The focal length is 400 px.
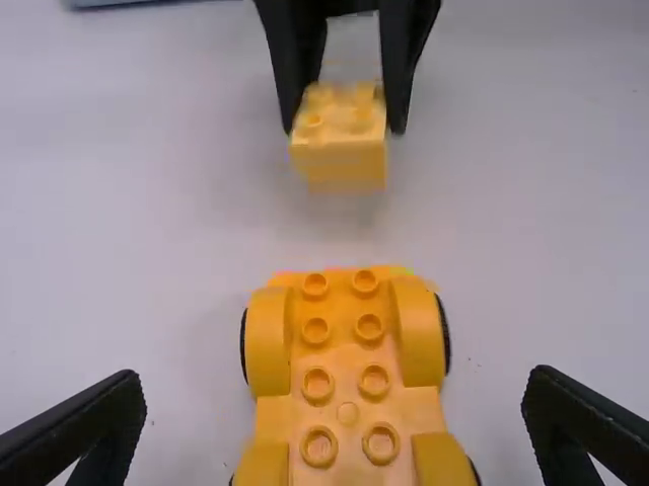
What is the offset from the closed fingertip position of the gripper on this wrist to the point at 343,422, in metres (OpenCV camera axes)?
(0.002, 0.013, 0.012)

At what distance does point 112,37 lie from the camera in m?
0.308

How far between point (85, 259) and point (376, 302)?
13.4 centimetres

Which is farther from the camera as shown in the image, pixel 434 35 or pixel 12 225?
pixel 434 35

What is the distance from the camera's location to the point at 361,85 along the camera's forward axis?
0.148m

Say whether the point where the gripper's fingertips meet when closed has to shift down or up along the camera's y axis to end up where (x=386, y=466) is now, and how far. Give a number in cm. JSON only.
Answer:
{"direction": "down", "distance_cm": 2.1}

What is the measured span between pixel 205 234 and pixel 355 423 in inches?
4.39

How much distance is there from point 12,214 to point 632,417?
25.2cm

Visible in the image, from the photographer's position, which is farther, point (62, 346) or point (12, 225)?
point (12, 225)

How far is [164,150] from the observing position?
21.9cm

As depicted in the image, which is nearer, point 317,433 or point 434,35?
point 317,433

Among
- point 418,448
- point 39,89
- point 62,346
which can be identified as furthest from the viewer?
point 39,89

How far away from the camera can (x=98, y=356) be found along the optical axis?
14.7 cm

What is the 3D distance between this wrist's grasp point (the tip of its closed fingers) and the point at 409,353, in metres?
0.028

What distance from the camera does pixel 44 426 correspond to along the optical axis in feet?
0.214

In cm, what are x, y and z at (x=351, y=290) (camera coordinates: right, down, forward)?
(0.6, 1.5, 13.3)

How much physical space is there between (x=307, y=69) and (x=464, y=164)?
89 millimetres

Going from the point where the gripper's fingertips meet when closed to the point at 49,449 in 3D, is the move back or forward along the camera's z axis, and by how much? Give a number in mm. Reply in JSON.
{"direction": "back", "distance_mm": 30}

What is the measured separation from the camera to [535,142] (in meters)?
0.204

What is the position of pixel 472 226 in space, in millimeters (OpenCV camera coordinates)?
(61, -9, 174)

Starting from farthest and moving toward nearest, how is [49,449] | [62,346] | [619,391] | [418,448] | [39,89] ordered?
[39,89]
[62,346]
[619,391]
[418,448]
[49,449]

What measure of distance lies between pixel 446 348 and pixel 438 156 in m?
0.115

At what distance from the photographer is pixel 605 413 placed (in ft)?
0.224

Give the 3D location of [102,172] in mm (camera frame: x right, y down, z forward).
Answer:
(-124, -40, 211)

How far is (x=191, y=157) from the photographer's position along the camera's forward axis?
0.214m

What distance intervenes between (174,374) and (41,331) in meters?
0.061

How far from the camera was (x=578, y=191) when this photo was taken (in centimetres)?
18.2
